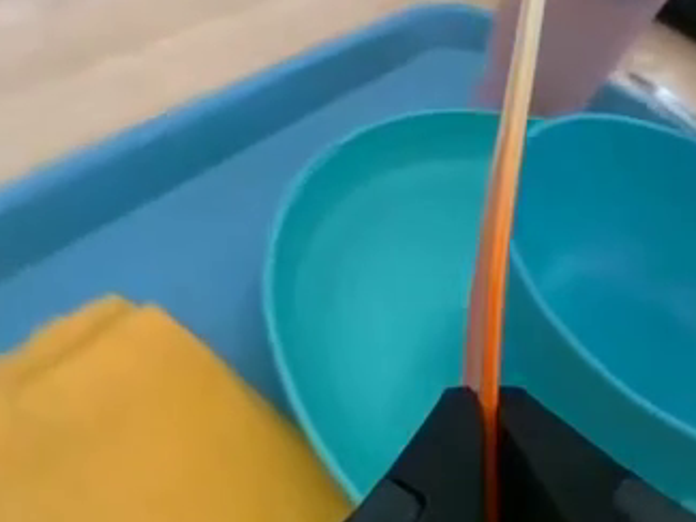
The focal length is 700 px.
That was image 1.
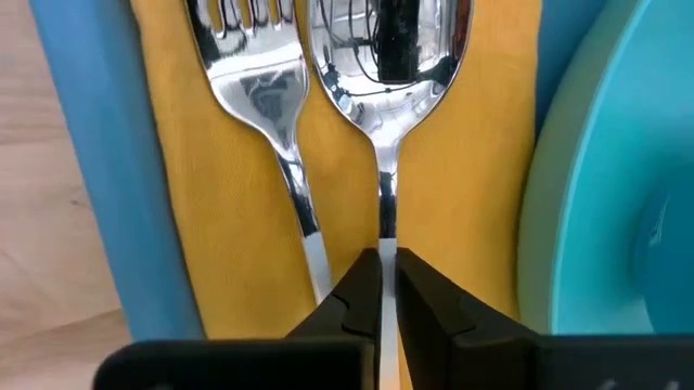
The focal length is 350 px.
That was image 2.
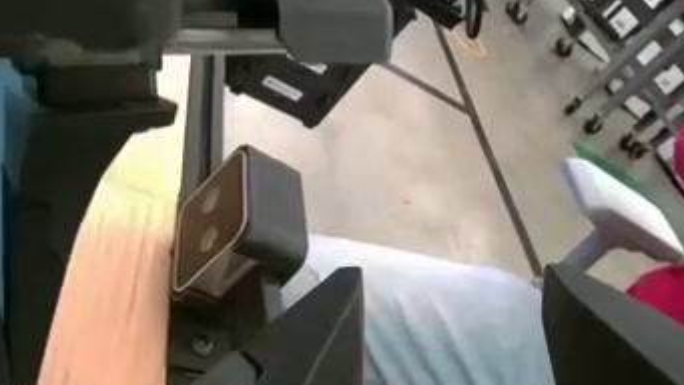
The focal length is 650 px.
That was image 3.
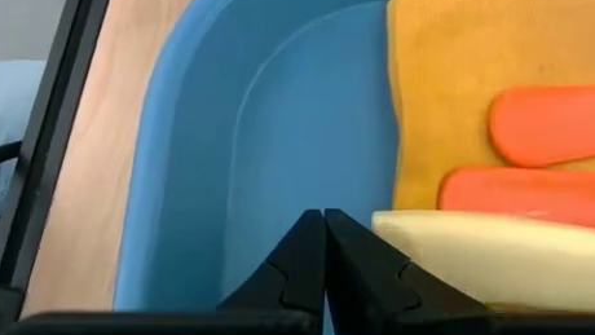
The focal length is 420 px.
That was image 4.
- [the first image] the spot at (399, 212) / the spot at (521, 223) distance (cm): 6
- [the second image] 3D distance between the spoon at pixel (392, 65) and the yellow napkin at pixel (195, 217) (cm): 6
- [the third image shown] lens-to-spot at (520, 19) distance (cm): 439
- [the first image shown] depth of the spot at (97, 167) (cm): 27
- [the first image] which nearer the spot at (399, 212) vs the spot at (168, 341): spot at (168, 341)
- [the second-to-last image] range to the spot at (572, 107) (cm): 373
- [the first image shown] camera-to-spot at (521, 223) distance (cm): 26
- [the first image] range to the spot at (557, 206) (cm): 27
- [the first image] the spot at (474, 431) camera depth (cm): 9
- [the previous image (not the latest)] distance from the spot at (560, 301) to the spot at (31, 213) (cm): 11
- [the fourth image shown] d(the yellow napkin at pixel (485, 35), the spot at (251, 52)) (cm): 7
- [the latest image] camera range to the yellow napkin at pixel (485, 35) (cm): 12
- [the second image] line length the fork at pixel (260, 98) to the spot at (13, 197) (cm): 6
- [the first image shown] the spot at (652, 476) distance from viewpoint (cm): 19
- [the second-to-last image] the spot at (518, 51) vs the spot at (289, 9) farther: spot at (518, 51)
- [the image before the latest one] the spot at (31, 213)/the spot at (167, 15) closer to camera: spot at (167, 15)
